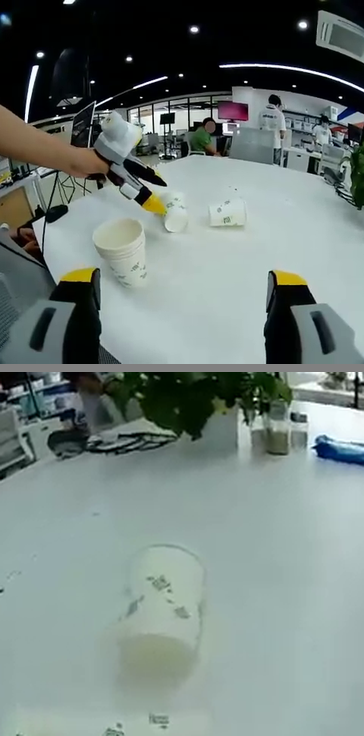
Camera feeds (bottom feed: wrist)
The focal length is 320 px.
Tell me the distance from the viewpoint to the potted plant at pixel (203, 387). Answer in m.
About 0.572m.
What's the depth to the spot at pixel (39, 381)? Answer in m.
About 4.385m.
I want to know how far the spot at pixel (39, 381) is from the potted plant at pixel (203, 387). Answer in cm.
About 520.8cm.
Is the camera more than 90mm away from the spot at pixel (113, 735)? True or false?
True.
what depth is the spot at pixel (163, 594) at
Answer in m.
About 0.222m.
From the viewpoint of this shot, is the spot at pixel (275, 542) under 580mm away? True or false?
True.
